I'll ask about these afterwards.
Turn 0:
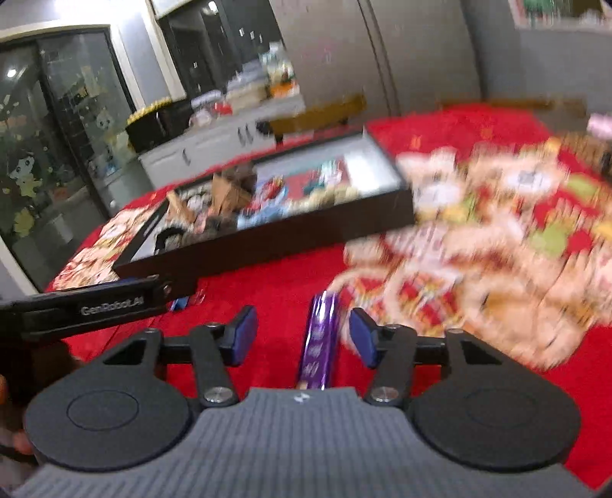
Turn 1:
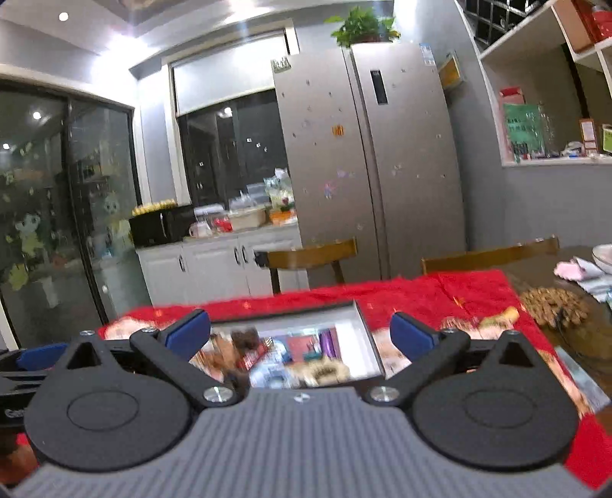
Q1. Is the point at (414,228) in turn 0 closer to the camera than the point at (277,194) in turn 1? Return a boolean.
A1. True

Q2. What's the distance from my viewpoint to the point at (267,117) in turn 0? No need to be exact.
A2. 1.7 m.

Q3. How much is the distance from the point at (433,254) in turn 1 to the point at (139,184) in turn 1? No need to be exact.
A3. 2.5 m.

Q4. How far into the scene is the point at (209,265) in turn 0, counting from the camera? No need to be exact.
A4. 0.3 m.

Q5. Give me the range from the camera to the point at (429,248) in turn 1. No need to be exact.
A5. 1.5 m.

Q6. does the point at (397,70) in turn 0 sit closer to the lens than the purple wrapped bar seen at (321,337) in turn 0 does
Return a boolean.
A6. False

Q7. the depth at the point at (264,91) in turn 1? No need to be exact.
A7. 2.2 m.

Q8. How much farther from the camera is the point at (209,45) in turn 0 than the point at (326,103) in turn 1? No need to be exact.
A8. 0.5 m.

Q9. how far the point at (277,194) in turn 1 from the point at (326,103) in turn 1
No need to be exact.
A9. 0.9 m.

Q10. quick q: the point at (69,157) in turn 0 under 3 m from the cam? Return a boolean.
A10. True

